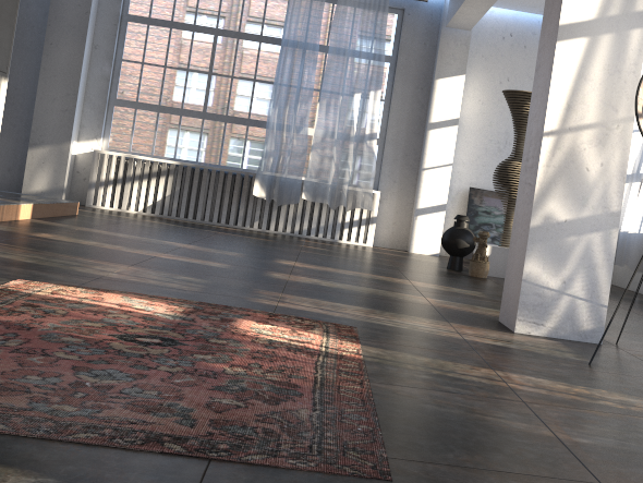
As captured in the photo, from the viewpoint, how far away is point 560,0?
6.14 metres

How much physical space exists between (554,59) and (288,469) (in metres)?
4.28

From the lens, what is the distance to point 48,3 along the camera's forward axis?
587 inches

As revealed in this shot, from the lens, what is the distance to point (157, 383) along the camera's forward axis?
3.32 m

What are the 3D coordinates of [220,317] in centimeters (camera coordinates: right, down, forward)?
(-50, 38, 496)

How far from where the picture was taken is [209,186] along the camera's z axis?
1471 centimetres

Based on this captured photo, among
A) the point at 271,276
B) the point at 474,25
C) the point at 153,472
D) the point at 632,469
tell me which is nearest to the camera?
the point at 153,472

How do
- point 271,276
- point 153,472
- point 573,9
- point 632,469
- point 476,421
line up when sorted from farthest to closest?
point 271,276, point 573,9, point 476,421, point 632,469, point 153,472

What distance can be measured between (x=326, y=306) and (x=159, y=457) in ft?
12.2

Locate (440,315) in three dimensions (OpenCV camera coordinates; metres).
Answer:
(0.82, 0.51, 6.59)

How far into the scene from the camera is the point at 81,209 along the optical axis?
13625mm

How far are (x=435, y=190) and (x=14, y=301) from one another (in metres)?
10.6

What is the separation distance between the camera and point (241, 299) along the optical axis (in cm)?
599

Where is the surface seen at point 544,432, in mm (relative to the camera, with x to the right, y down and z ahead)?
(781, 667, 3356)

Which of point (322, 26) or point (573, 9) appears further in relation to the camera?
point (322, 26)

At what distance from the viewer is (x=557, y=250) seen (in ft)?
20.2

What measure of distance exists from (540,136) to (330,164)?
26.9 feet

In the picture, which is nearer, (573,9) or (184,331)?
(184,331)

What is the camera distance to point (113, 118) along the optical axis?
49.1ft

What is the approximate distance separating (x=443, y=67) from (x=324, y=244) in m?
3.44

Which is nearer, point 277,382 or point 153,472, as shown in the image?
point 153,472

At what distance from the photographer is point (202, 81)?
1495 cm

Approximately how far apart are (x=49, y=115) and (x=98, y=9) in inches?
70.7
